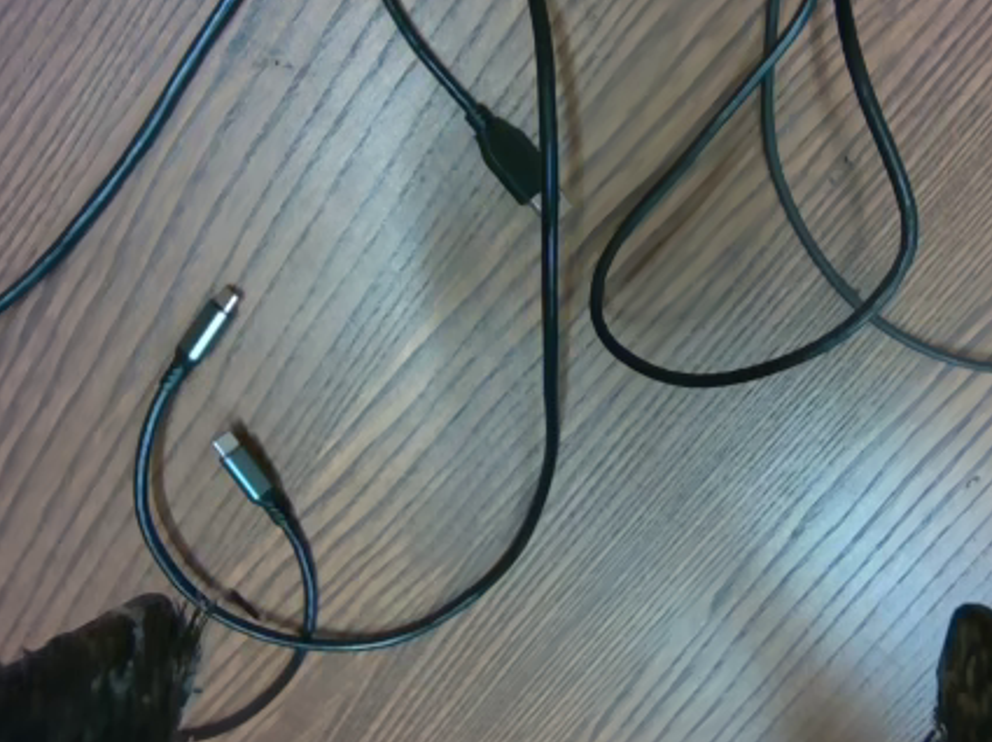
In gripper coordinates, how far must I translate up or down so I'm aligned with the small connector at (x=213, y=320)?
The gripper should go 2.8cm down.

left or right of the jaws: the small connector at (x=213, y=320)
Left, I think.

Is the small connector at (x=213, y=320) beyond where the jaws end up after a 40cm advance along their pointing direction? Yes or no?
no

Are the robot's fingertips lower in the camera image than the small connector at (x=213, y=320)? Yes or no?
Yes.

